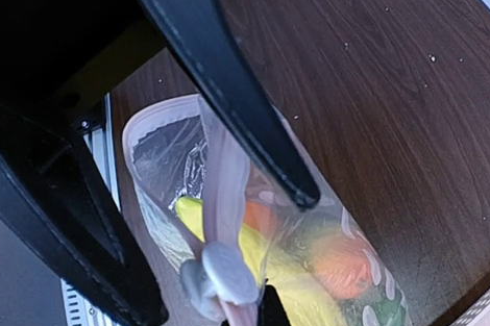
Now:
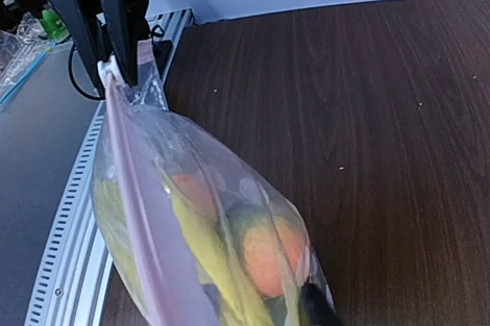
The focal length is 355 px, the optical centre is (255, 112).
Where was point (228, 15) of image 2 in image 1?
hidden
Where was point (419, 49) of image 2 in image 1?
out of view
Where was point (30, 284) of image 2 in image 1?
[62, 316]
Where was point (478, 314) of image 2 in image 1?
[446, 202]
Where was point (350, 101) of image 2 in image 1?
[285, 57]
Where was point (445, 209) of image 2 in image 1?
[393, 127]
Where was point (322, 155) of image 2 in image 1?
[276, 111]
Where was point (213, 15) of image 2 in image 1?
hidden
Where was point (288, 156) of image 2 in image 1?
hidden
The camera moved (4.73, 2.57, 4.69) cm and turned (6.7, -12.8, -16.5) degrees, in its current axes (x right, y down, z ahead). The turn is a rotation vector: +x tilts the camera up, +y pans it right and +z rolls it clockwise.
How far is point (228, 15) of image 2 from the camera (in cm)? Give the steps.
In image 1: hidden, so can't triangulate
Depth ≈ 74.5 cm
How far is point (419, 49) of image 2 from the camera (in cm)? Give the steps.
In image 1: out of view, so can't triangulate
Depth ≈ 52.7 cm
